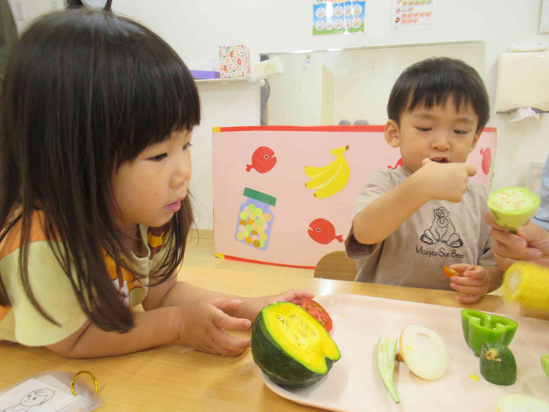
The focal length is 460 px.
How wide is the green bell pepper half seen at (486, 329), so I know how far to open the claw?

approx. 7.0 cm

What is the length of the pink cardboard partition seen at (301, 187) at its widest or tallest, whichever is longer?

approx. 105.6 cm

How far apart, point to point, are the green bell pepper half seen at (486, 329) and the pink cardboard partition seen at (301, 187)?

approx. 113.3 cm

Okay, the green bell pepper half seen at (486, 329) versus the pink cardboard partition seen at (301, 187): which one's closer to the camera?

the green bell pepper half

